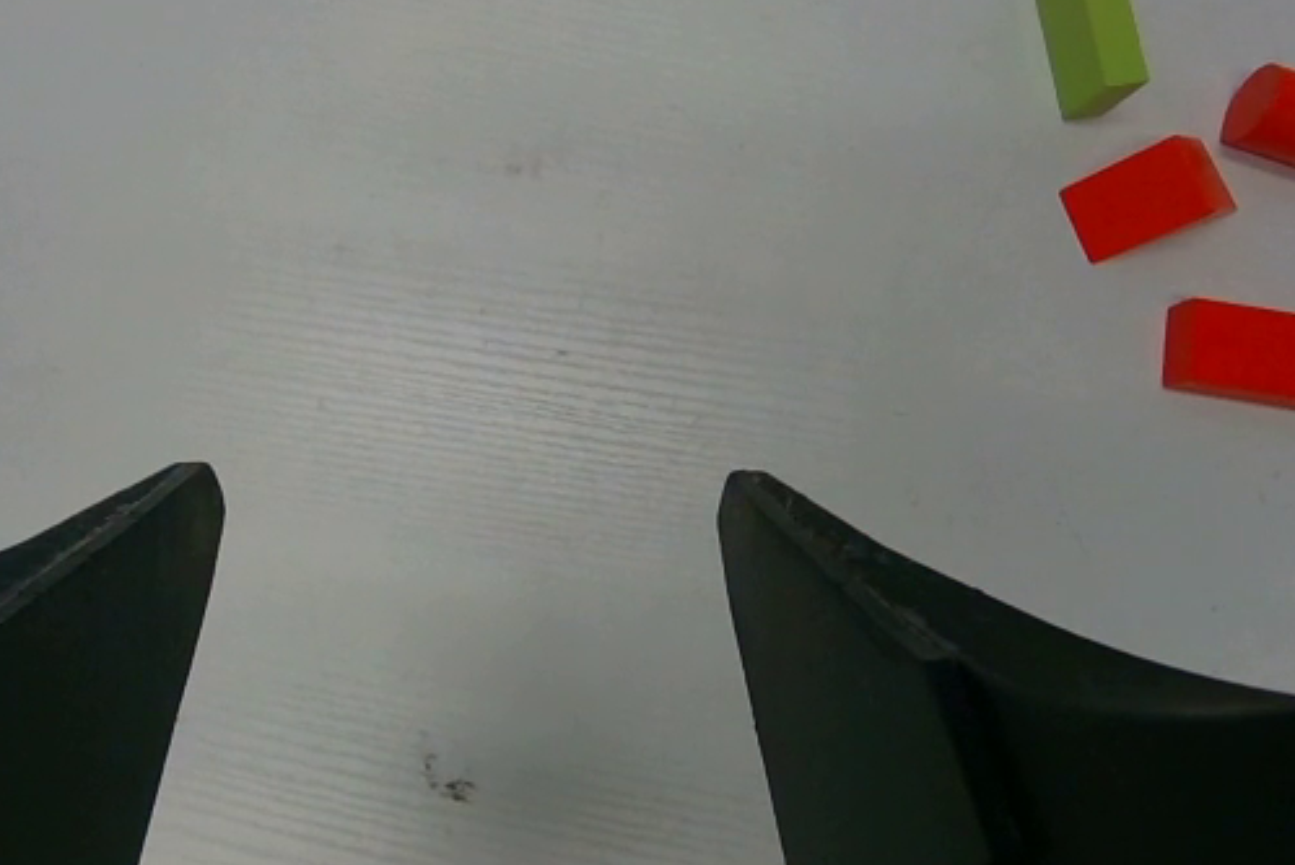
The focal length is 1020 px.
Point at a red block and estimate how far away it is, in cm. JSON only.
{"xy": [1158, 190], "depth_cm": 29.2}
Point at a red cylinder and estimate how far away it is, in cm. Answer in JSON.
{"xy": [1285, 112], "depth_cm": 28.8}
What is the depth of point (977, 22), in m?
0.32
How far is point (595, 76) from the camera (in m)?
0.32
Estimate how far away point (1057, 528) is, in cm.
29.3
